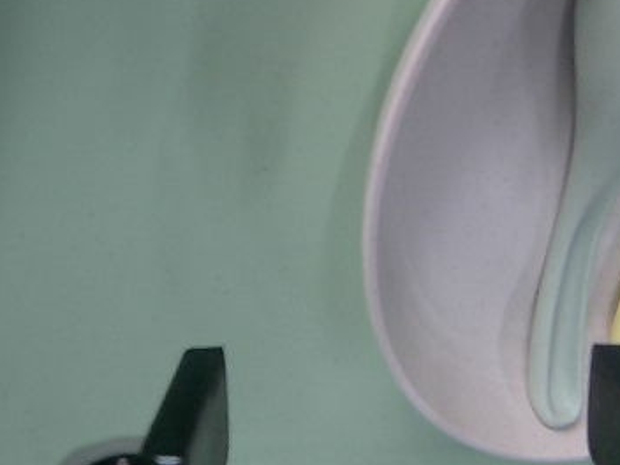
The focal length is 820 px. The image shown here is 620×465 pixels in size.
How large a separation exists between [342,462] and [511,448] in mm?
51

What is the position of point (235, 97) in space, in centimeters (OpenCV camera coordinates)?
(-1.6, -3.0, 18.0)

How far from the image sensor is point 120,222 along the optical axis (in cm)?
18.6

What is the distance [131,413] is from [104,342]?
2.5cm

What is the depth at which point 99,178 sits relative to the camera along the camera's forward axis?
0.587 ft

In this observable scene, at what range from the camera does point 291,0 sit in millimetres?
173

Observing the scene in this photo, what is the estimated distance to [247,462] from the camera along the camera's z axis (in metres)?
0.241

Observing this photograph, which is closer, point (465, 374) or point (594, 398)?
point (594, 398)

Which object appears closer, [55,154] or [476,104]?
[55,154]

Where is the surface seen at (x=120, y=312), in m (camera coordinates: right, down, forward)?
(-0.045, 0.019, 0.199)

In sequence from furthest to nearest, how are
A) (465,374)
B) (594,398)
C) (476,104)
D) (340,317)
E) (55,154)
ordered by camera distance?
(465,374) → (340,317) → (476,104) → (55,154) → (594,398)

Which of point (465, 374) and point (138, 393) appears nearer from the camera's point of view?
point (138, 393)

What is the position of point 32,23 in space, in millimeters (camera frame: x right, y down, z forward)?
(-53, -40, 157)

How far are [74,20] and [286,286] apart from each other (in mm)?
85

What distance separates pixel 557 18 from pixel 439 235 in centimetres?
6.4

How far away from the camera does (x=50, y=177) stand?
0.572ft

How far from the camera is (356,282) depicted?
21.9cm

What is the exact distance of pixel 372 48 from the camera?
0.185 metres

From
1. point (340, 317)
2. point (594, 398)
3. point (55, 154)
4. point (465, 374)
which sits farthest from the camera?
point (465, 374)

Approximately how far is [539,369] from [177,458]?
6.67 inches

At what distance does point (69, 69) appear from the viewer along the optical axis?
16.4cm

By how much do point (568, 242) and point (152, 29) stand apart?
0.131 metres

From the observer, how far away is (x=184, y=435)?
0.394ft
